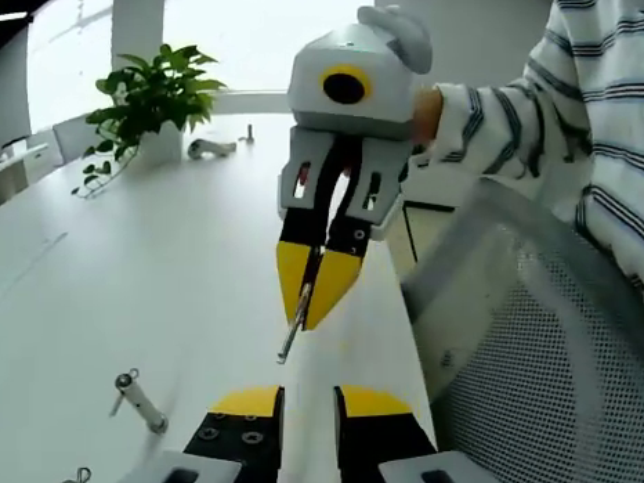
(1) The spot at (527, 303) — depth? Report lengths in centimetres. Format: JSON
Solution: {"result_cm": 20.9}
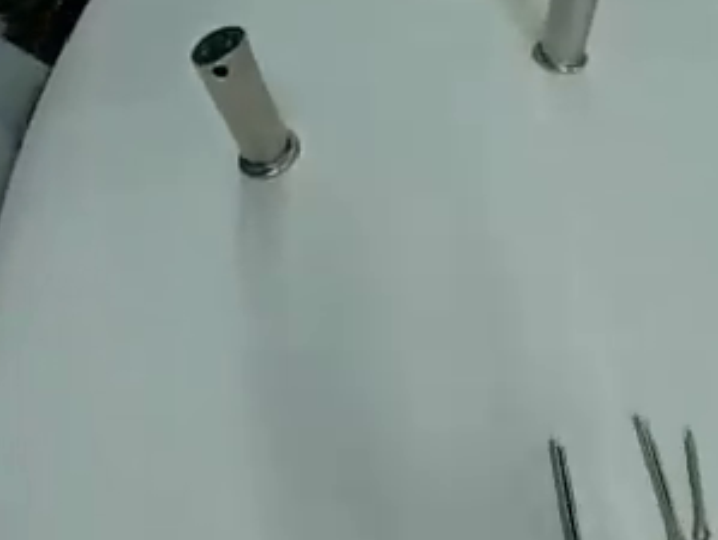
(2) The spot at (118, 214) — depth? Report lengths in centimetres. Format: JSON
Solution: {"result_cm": 21.8}
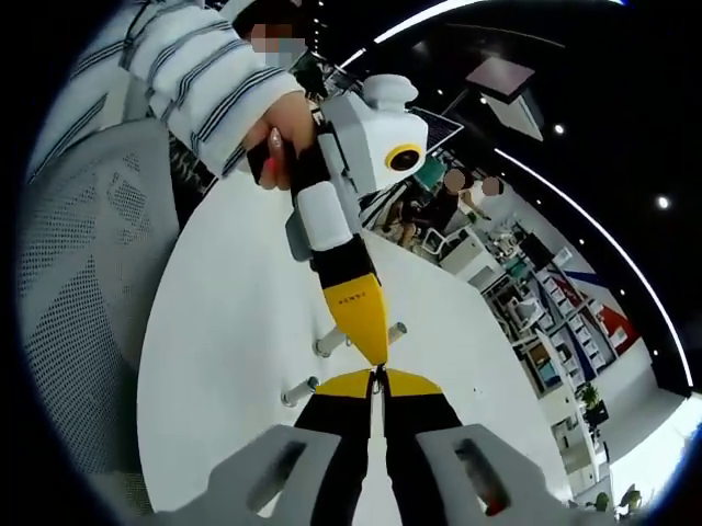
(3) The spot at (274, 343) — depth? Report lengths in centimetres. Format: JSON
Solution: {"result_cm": 24.8}
